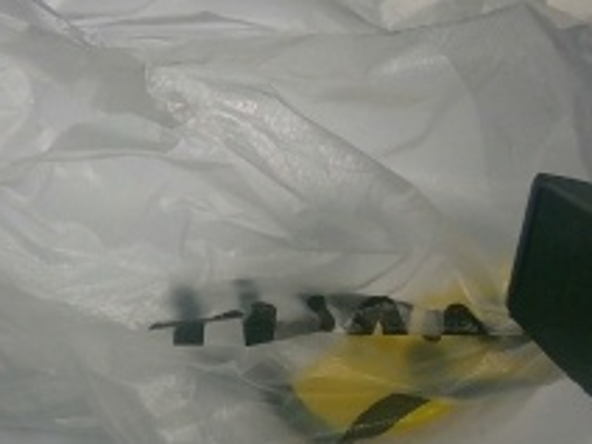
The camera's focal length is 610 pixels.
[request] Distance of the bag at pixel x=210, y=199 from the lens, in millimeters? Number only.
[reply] 124
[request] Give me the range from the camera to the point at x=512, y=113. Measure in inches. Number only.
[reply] 5.9
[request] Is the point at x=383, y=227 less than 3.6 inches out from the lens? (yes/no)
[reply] No.
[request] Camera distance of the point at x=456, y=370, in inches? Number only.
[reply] 5.9
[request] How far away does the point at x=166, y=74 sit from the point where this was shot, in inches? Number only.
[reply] 4.5
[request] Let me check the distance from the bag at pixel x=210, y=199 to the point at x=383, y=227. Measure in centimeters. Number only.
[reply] 3.8
